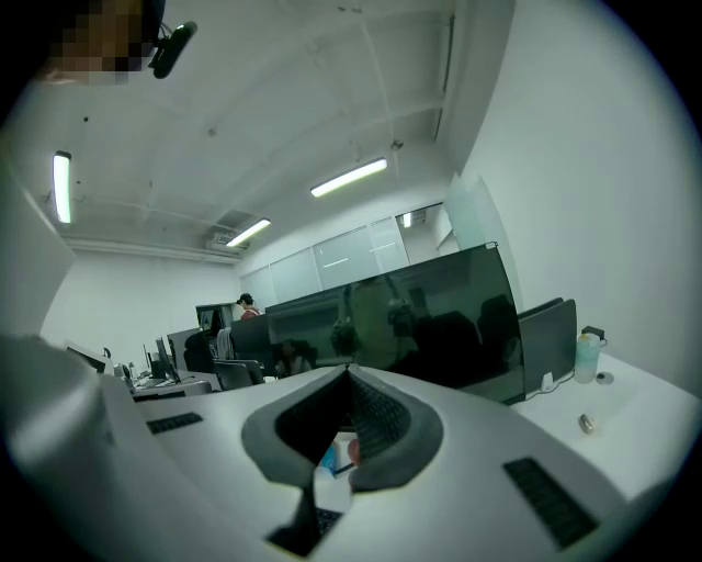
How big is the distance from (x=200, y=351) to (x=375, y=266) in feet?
8.455

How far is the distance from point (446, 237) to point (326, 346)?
3.109 m

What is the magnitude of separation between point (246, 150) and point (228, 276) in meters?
3.081

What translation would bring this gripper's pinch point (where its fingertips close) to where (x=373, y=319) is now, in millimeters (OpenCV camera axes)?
(60, 25, 238)

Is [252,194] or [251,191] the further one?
[252,194]

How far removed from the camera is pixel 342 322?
0.366 m

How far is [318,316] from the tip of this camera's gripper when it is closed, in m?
0.289

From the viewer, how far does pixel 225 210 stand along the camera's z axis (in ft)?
8.439

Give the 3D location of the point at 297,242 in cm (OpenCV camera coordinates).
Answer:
(-105.0, -85.5, 326.8)

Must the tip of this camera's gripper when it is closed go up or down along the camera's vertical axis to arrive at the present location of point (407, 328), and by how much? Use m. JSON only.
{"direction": "down", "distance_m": 0.040}

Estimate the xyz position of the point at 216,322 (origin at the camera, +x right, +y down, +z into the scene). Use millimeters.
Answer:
(-3380, 992, 3514)

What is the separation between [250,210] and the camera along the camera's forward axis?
3196 millimetres

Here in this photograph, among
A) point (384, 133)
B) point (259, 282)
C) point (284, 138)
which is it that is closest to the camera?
point (284, 138)

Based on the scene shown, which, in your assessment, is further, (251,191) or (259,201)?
(259,201)

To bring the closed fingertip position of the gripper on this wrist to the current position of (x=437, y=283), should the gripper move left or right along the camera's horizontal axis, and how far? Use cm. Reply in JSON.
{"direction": "right", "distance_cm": 18.8}

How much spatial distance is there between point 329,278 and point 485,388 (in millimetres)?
2903

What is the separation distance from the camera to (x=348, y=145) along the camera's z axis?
2283 millimetres

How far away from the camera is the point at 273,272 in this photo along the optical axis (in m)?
3.477

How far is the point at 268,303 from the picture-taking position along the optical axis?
3.535 meters

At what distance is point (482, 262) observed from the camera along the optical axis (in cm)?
28.7

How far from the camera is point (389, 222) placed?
2.706 m

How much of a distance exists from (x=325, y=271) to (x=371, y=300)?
2.794 metres

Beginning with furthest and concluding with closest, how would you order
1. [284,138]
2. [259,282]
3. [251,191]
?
[259,282] > [251,191] > [284,138]

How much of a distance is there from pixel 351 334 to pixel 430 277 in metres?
0.208

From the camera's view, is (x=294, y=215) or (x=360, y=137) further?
(x=294, y=215)

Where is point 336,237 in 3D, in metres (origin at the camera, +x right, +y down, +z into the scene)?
(-0.234, -0.857, 3.016)

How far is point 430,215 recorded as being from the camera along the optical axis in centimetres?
278.4
